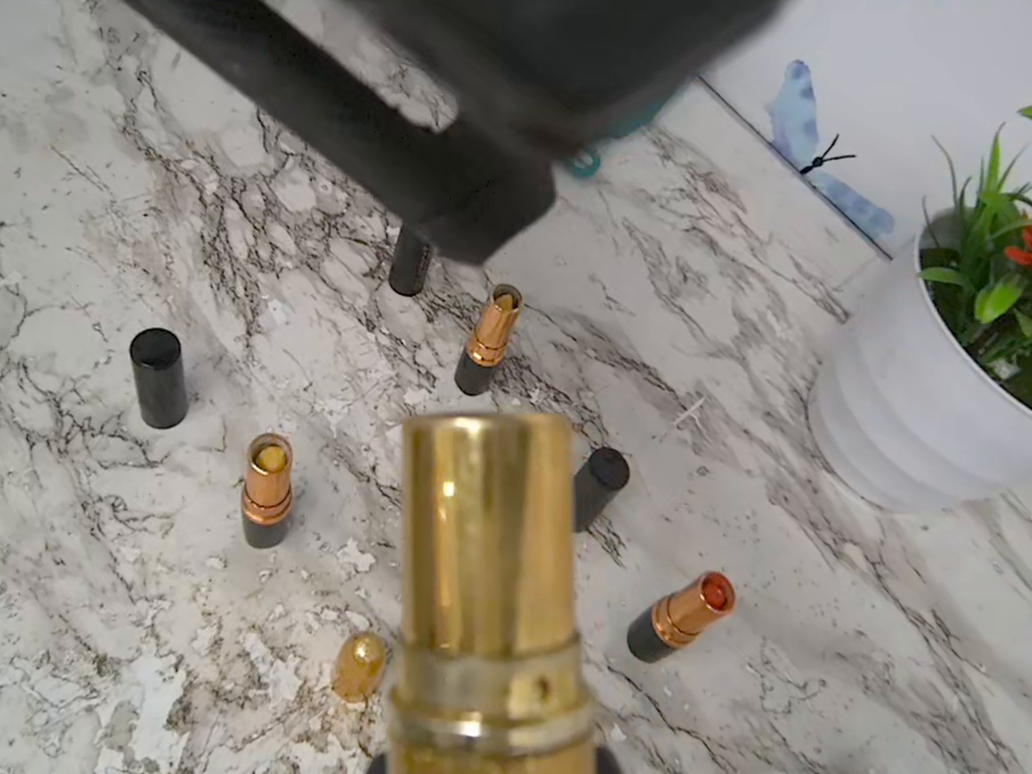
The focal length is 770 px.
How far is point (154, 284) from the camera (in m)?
0.379
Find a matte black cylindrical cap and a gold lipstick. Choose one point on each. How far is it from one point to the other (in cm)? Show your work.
Matte black cylindrical cap: pixel (156, 351), depth: about 31.1 cm
Gold lipstick: pixel (491, 702), depth: about 6.8 cm
Offset across the image: about 13.3 cm
Depth offset = 31.1 - 6.8 = 24.3 cm
Straight-line distance = sqrt(offset across the image^2 + depth offset^2) = sqrt(13.3^2 + 24.3^2) = 27.7 cm
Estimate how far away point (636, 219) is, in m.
0.501
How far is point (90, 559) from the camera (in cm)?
30.5
